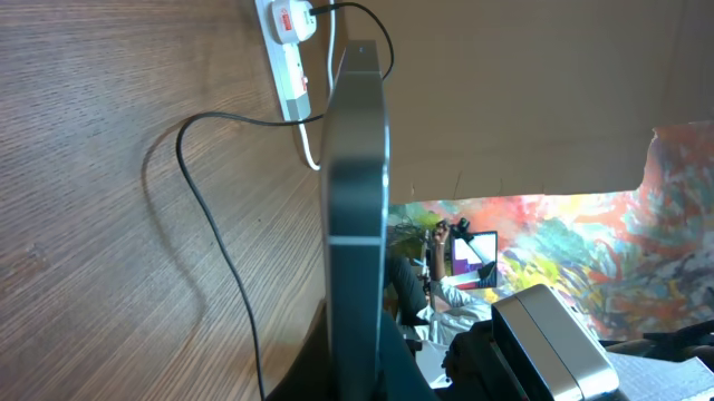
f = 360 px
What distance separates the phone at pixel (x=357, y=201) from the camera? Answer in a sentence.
It's about 2 in away.
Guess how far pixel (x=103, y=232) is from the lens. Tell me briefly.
Somewhere near 9 in.
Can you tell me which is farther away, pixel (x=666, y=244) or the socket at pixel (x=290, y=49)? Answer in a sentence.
The farther one is pixel (x=666, y=244).
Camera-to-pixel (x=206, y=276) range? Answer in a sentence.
I'd say 13 in.
